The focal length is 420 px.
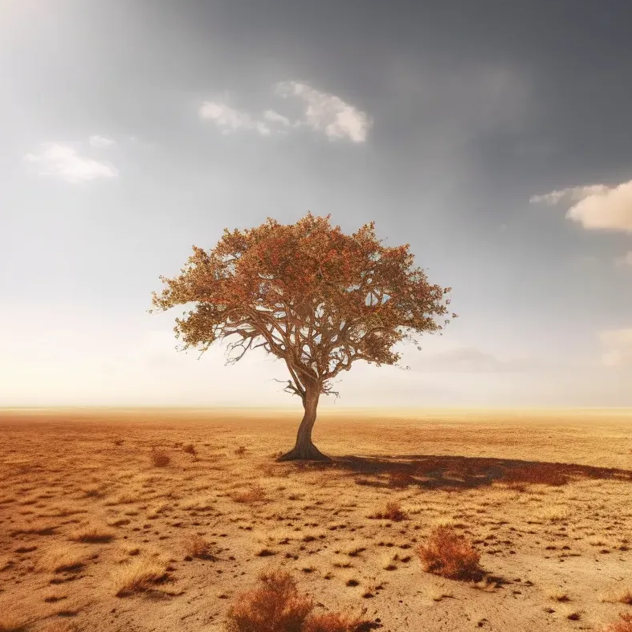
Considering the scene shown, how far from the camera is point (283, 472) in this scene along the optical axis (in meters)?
23.4

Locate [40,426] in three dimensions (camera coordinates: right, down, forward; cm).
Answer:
(-4460, 1812, 6777)

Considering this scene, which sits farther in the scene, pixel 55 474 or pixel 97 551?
pixel 55 474

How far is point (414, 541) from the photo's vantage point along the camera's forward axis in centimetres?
1191

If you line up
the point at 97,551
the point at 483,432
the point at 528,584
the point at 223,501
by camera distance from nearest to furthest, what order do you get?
1. the point at 528,584
2. the point at 97,551
3. the point at 223,501
4. the point at 483,432

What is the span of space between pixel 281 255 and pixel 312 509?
1551 centimetres

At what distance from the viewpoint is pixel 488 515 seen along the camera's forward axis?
587 inches

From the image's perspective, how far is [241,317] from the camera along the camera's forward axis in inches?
1137

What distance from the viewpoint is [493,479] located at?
21693mm

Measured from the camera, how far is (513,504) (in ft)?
54.2

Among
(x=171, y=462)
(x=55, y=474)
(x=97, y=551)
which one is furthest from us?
(x=171, y=462)

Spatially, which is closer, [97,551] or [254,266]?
[97,551]

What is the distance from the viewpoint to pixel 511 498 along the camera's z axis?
17.6 meters

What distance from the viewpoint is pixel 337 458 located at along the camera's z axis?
2959 cm

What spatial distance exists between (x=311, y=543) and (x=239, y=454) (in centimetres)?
2085

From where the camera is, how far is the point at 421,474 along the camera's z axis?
23.0 m

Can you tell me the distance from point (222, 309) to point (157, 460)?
34.3 ft

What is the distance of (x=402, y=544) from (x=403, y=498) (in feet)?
19.9

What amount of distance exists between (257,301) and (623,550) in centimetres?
2146

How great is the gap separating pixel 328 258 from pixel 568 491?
17.1 m

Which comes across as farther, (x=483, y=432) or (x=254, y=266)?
(x=483, y=432)

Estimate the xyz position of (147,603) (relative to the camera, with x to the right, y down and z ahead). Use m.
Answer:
(-3.38, 5.78, 8.10)

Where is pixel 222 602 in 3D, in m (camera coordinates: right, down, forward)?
(-1.88, 5.80, 8.13)
